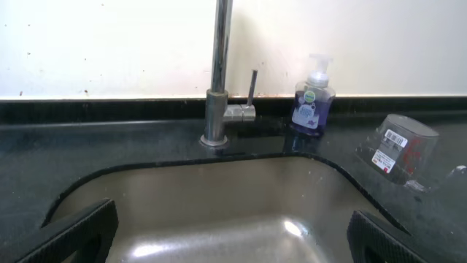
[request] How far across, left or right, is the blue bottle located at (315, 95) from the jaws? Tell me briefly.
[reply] Close to 16.0 cm to the right.
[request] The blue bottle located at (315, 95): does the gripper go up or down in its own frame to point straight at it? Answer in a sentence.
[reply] In the end effector's frame, pointing straight at the blue bottle located at (315, 95) requires the gripper to move down.
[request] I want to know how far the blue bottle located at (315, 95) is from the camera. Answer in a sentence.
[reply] The blue bottle located at (315, 95) sits about 48.2 cm away.
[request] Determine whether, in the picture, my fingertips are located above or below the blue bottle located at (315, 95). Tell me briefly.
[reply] The fingertips appear below the blue bottle located at (315, 95) in the picture.
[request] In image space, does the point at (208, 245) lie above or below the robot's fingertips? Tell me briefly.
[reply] The point at (208, 245) appears below the robot's fingertips in the image.
